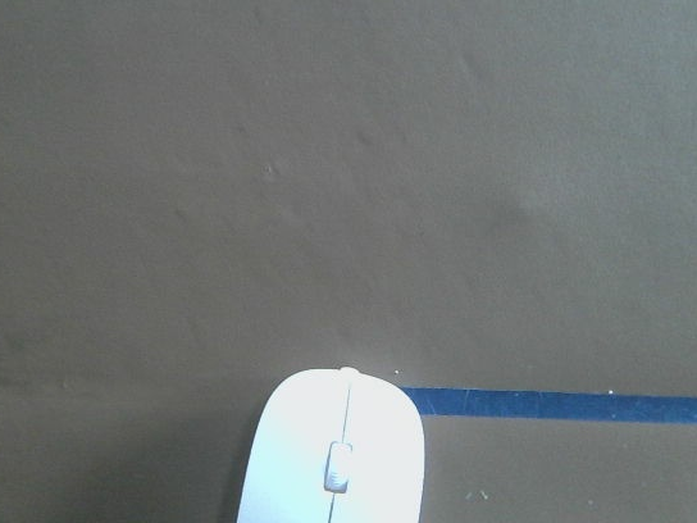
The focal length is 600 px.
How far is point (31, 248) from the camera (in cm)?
20.5
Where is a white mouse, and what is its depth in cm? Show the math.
Pixel: (338, 449)
Edges: (253, 445), (423, 445)
Size in the image = 423 - 253 = 170 px
True size ≈ 5.5 cm
Distance = focal length × true size / size in the image = 600 × 5.5 / 170 = 19.4 cm
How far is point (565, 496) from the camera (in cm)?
21.1
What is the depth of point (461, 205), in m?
0.204
